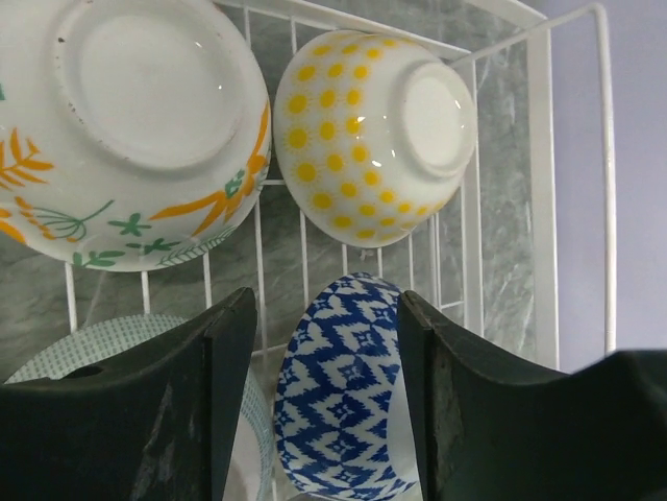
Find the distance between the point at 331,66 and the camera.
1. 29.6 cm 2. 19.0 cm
2. 19.0 cm
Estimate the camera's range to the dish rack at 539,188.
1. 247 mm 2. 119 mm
1. 247 mm
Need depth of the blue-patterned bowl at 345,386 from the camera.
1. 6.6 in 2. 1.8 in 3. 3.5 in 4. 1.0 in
1. 6.6 in
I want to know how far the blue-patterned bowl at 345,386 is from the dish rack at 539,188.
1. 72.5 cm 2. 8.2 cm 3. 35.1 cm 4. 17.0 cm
4. 17.0 cm
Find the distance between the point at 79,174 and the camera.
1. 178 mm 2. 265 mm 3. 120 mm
3. 120 mm
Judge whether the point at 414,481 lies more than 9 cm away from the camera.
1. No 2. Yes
2. Yes
